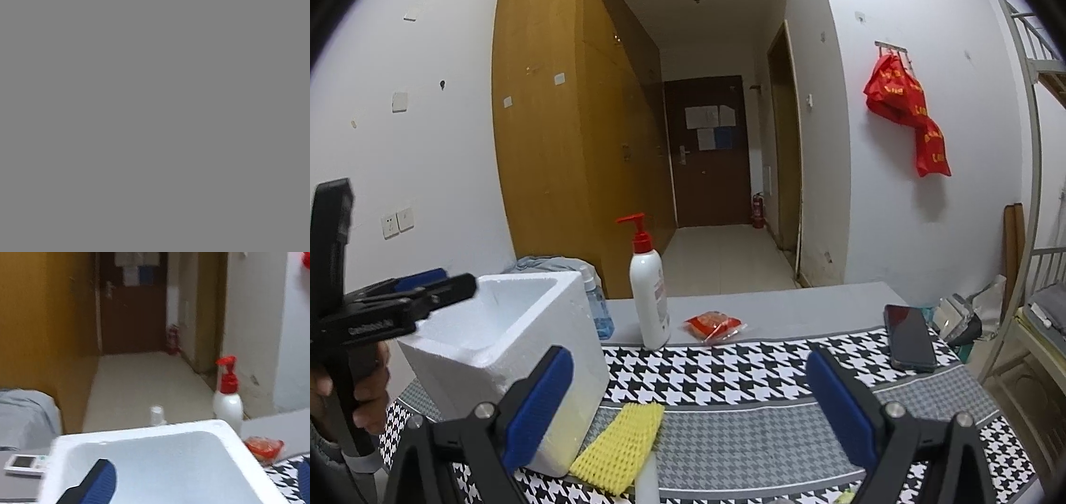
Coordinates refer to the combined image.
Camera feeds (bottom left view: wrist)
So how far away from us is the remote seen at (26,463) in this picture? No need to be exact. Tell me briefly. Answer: 42 centimeters or so.
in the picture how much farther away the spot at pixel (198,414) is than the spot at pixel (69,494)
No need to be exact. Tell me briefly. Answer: Roughly 203 centimeters farther from the camera.
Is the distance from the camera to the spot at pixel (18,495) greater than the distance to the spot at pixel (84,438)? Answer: yes
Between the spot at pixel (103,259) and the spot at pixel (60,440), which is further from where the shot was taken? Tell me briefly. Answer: I'd go with the spot at pixel (103,259).
